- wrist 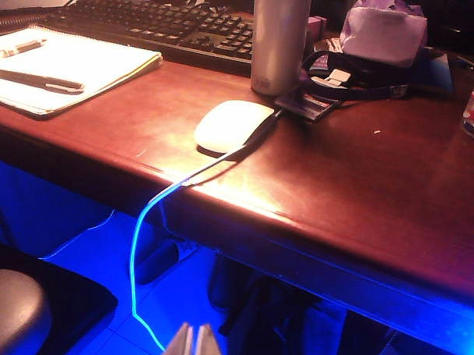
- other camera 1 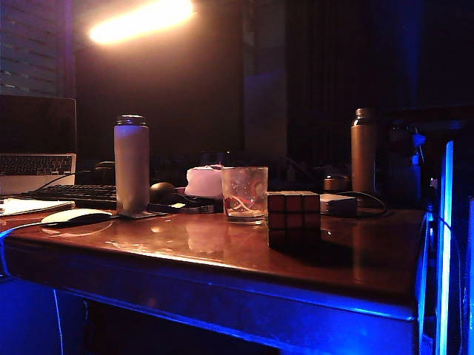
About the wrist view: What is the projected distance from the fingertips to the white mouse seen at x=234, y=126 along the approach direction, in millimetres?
297 millimeters
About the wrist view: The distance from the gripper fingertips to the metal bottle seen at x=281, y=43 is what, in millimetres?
396 millimeters
